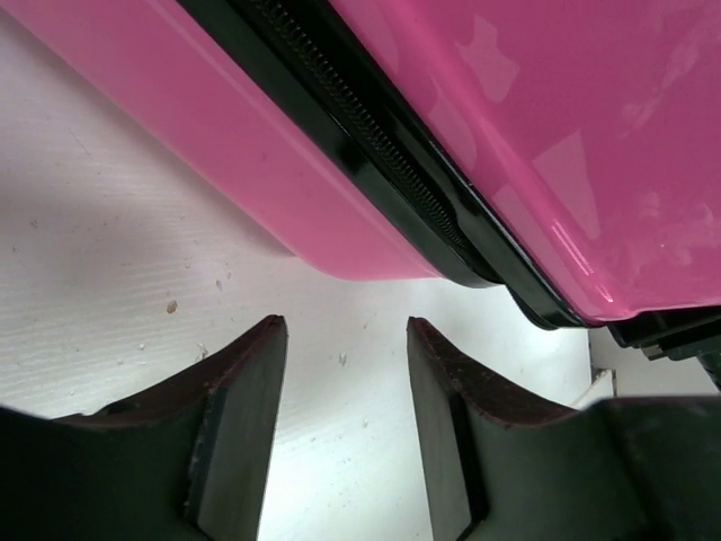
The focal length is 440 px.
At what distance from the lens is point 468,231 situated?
126 mm

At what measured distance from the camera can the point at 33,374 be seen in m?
0.153

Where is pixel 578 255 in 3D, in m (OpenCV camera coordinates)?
(0.057, -0.006, 0.117)

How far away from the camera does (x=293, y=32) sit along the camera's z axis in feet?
0.308

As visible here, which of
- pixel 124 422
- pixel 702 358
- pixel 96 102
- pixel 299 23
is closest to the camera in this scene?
pixel 124 422

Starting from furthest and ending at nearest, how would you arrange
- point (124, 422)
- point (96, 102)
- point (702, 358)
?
1. point (702, 358)
2. point (96, 102)
3. point (124, 422)

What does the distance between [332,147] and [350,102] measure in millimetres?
15

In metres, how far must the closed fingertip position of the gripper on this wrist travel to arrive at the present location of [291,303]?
0.094

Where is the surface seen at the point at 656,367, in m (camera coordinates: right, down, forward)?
(0.433, 0.135, 0.645)

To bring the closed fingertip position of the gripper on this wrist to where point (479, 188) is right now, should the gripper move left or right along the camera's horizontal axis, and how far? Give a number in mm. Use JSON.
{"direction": "right", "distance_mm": 35}

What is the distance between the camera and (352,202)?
0.148m

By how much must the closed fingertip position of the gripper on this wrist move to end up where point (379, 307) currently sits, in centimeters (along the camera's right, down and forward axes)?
(1.6, 0.4, 14.0)

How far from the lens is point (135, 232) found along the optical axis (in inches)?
7.11

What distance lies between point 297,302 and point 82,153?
0.393ft

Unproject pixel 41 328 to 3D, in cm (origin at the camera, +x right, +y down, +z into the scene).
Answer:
(-11.5, 1.8, 15.6)

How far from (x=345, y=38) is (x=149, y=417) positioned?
0.266 ft

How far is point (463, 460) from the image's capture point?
6.7 centimetres

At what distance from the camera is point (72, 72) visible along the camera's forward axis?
0.166 m

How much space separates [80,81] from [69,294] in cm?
8.2

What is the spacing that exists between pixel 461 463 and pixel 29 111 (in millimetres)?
183

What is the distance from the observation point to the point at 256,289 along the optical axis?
0.728 ft

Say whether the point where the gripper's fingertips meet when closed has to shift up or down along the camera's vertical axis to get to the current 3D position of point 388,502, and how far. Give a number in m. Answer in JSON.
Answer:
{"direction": "down", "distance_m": 0.132}

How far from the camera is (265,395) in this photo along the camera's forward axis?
0.118 meters

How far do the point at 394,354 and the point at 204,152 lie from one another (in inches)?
7.41

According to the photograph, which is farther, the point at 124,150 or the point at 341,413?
the point at 341,413

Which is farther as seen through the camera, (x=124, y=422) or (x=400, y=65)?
(x=400, y=65)

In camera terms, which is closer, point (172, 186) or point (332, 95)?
point (332, 95)
